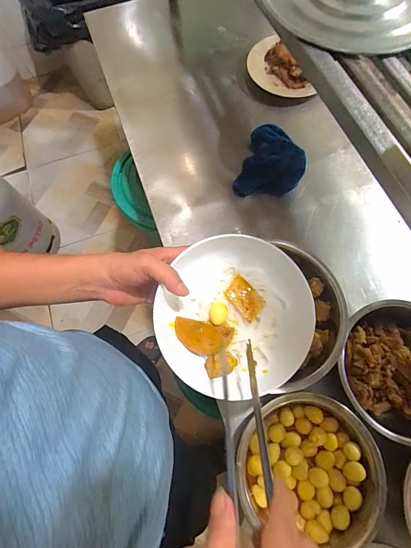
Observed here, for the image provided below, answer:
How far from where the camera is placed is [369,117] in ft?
1.085

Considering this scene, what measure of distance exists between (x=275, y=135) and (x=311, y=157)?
10.5cm

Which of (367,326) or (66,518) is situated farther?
(367,326)

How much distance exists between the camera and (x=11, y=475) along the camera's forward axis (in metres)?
0.192

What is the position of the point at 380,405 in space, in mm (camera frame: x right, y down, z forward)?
(281, 209, 514)

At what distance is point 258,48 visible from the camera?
2.506 ft

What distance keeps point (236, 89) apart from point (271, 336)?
0.627 m

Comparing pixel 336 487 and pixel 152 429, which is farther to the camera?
pixel 336 487

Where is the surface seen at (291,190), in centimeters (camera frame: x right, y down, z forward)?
(18.0, -17.6, 64.9)

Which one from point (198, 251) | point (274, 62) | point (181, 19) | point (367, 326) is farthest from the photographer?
point (181, 19)

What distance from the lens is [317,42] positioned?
1.204 feet

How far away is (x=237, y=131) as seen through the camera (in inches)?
28.10

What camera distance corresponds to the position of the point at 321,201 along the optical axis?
65.0 centimetres

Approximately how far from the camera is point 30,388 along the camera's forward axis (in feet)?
0.771

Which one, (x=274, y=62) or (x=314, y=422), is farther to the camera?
(x=274, y=62)

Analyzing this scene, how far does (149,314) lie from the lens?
51.22 inches

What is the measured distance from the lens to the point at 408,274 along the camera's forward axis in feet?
1.998

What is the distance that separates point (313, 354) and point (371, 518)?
209 millimetres

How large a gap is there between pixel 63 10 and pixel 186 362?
4.798ft

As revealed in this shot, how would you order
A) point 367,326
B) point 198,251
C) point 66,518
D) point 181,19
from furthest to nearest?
1. point 181,19
2. point 367,326
3. point 198,251
4. point 66,518

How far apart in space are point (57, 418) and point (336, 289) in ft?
1.391

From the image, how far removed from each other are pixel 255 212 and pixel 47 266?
0.424 meters

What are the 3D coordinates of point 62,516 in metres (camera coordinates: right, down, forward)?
(-0.087, 0.147, 0.203)
